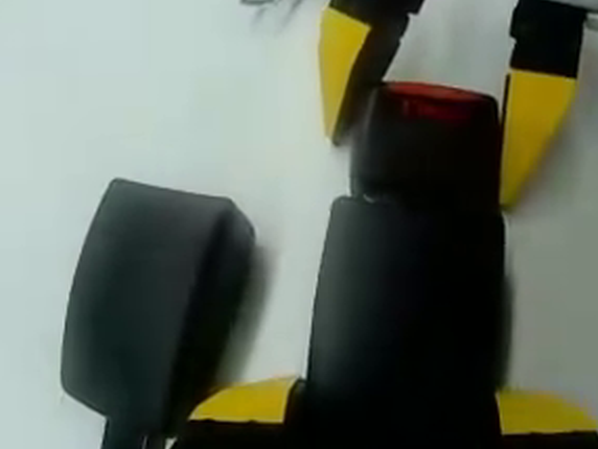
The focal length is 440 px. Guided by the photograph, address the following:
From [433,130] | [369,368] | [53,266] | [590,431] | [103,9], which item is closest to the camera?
[590,431]

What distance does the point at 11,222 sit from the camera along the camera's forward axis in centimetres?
17.9

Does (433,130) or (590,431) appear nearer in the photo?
(590,431)

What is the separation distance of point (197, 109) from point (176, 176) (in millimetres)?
35

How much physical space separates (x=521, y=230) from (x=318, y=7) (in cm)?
15.6

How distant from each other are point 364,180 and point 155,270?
71mm

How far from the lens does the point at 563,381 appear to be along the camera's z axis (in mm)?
115

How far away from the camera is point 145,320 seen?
0.121 meters

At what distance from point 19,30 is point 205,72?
196 mm

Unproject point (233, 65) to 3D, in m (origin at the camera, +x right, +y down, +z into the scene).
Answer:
(-0.033, -0.074, 0.201)

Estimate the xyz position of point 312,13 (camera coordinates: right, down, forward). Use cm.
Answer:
(0.4, -10.9, 21.3)

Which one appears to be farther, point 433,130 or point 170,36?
point 170,36

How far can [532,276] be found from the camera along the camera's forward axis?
5.24 inches

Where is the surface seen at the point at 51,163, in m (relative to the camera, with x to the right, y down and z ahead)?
(-0.123, -0.026, 0.191)

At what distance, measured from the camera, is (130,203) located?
0.446 feet

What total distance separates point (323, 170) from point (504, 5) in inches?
5.66

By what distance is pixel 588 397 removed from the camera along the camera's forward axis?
11.1 centimetres

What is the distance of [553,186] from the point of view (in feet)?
0.480

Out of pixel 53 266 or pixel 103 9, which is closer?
pixel 53 266

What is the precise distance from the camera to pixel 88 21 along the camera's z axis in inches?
9.72

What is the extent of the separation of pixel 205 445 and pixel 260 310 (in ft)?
0.214

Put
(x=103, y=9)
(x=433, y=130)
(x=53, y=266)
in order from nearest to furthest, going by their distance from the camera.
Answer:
(x=433, y=130)
(x=53, y=266)
(x=103, y=9)

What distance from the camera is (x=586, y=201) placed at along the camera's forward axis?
0.141 metres
